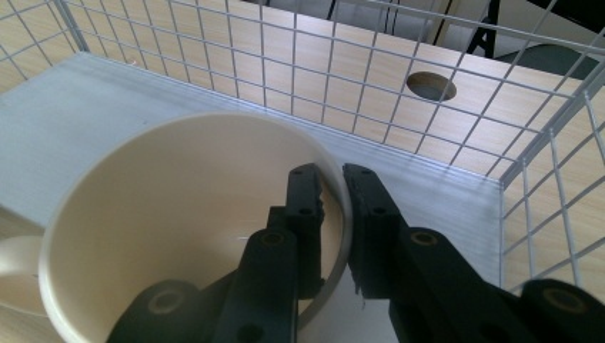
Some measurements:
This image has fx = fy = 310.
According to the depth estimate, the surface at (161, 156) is 13.6 cm from the camera.
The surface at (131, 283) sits 11.5 cm from the camera.
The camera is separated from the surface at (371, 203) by 8.2 cm.
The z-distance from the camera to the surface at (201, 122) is 13.6 cm.
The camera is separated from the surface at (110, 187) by 11.0 cm.
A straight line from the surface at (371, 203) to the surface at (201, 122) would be 8.8 cm long.
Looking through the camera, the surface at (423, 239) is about 7.2 cm away.
